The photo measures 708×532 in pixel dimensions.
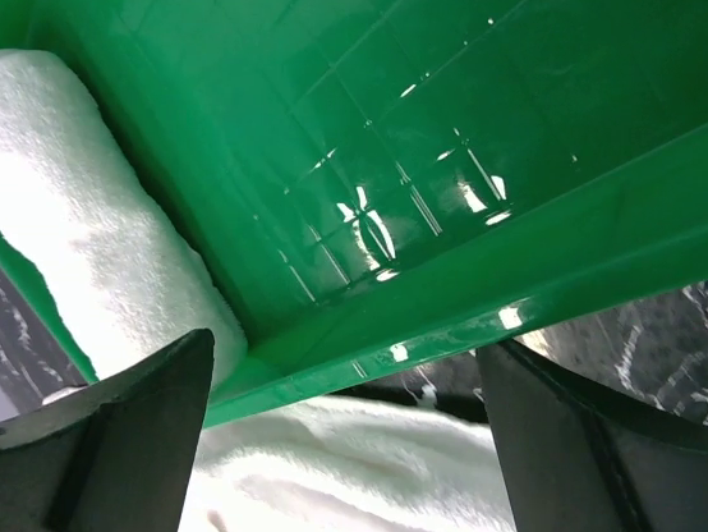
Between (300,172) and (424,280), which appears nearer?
(424,280)

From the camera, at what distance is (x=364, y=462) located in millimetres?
257

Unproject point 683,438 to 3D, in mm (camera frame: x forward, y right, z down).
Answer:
(69, 46, 24)

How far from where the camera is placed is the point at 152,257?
24.4 cm

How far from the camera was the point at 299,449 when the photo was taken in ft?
0.940

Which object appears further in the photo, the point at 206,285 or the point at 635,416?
the point at 206,285

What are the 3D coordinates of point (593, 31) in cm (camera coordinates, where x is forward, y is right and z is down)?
(13.9, 6.6, -6.5)

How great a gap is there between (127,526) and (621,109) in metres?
0.159

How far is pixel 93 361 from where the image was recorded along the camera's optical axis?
255 millimetres

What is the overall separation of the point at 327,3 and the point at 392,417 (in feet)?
0.616

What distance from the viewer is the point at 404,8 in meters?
0.163

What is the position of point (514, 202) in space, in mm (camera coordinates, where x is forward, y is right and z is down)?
(170, 54, -21)

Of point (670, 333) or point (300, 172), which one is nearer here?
point (670, 333)

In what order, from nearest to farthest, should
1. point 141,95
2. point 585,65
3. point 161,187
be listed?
point 585,65 < point 141,95 < point 161,187

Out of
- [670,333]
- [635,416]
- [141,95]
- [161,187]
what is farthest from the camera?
[161,187]

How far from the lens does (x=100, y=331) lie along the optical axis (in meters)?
0.244

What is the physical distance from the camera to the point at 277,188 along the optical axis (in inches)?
8.84

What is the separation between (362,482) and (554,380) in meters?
0.177

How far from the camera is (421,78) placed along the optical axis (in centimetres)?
17.0

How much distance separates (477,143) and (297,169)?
80mm

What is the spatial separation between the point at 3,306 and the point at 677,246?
2.027 ft

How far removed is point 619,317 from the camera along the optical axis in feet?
0.568

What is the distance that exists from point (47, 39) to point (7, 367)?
53.7cm
